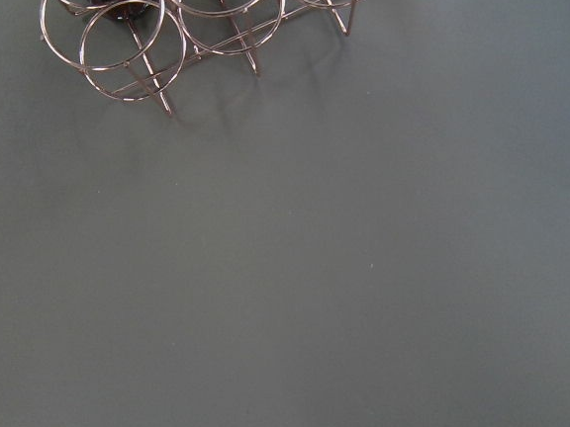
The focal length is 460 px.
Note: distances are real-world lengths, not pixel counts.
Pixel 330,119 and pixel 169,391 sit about 11.2 inches from each other.
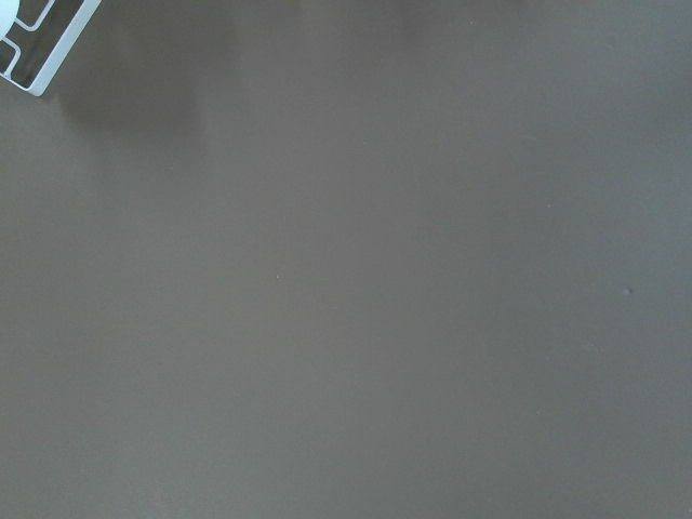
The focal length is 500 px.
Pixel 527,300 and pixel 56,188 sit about 14.7 inches from each other.
